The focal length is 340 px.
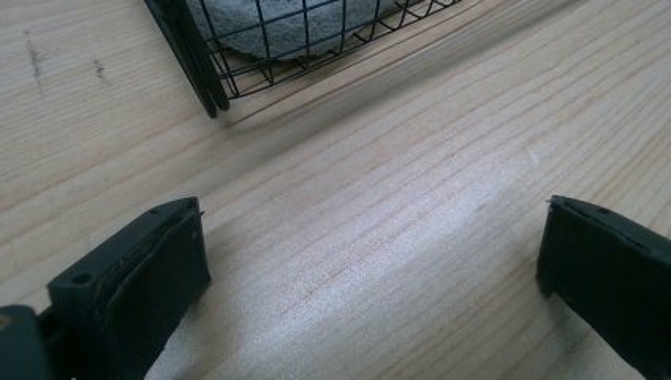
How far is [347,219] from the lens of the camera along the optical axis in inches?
4.10

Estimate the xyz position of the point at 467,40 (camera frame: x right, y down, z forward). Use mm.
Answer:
(54, -61, 139)

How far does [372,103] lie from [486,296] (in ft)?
0.241

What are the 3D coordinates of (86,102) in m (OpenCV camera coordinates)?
(-0.092, -0.033, 0.126)

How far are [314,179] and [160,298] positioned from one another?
0.187ft

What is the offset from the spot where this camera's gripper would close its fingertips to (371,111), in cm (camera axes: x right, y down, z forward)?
(0.3, -3.6, 0.9)

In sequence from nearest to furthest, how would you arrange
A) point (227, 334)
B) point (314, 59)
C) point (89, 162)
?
point (227, 334), point (89, 162), point (314, 59)

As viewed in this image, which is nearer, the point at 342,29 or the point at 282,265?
the point at 282,265

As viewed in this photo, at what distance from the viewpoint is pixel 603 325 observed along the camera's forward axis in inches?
2.81

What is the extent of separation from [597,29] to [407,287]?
13.7cm

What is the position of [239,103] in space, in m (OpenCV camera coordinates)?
(-0.035, -0.032, 0.125)

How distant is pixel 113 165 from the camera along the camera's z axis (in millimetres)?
113

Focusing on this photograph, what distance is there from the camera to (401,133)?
0.118 metres

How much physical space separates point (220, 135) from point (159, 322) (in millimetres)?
69

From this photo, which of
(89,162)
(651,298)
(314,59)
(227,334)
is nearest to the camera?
(651,298)

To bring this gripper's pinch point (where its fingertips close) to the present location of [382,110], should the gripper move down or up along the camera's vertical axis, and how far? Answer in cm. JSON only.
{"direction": "up", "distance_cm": 3.6}

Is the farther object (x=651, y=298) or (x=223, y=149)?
(x=223, y=149)

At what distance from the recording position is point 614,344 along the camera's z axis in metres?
0.069

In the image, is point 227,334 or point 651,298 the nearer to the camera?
point 651,298

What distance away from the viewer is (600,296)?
7.1cm

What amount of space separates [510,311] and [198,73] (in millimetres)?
108

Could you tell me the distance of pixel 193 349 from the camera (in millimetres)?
88

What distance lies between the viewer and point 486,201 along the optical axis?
10.6 cm

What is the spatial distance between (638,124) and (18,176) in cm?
21.1

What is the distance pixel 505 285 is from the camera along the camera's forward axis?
9.4cm

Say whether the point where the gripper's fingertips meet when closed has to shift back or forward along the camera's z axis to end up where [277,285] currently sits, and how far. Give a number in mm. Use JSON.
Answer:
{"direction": "back", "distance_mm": 18}

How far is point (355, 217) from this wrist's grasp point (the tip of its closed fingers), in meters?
0.010
